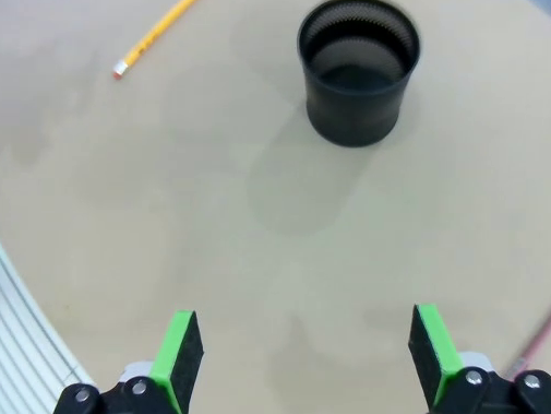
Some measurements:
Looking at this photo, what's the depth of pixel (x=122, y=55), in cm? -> Around 38.8 cm.
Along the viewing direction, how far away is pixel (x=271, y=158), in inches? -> Around 13.4 in.
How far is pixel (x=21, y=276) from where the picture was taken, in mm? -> Around 355 mm.
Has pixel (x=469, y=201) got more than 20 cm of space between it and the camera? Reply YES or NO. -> YES.
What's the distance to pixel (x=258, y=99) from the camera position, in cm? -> Around 35.3 cm.
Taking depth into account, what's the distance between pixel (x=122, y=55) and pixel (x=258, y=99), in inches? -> Around 6.6 in.
